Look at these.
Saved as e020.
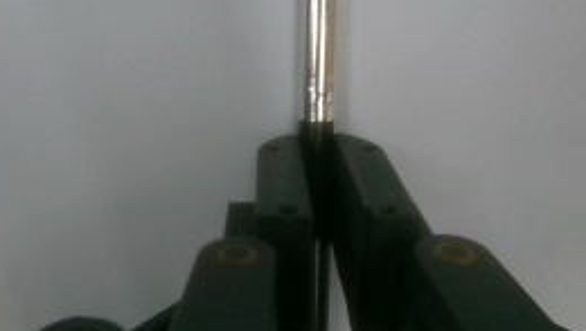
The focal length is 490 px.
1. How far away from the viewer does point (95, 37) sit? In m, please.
0.104 m
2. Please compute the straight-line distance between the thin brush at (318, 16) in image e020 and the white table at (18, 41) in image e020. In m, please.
0.066 m
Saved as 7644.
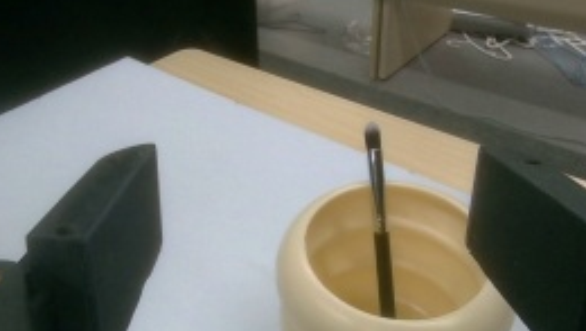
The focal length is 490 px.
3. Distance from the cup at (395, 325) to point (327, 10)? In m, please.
2.389 m
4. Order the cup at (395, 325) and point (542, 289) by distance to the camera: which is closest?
point (542, 289)
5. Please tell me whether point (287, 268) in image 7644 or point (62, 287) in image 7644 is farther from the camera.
point (287, 268) in image 7644
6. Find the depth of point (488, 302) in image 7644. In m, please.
0.193 m
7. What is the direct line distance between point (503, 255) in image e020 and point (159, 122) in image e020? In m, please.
0.087 m
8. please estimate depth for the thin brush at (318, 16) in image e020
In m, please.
0.102 m
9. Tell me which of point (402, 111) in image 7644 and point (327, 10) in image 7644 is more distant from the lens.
point (327, 10) in image 7644
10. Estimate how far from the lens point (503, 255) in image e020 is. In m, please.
0.120 m
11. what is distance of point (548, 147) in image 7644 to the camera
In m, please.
1.575 m
